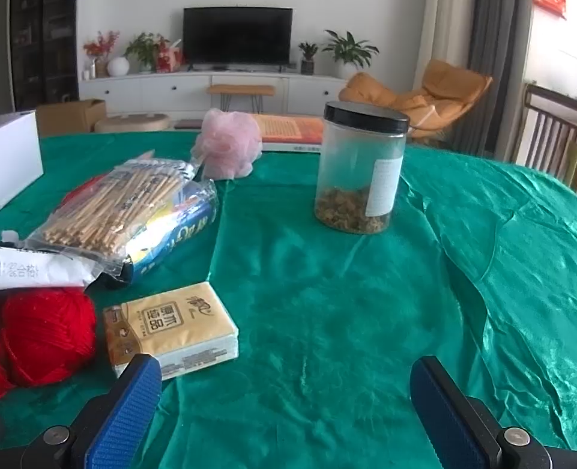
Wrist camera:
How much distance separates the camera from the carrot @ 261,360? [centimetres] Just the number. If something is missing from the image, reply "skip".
skip
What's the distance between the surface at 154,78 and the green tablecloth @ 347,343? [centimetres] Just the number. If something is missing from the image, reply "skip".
287.4
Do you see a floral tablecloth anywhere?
no
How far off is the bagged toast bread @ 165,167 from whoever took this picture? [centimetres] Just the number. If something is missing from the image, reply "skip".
skip
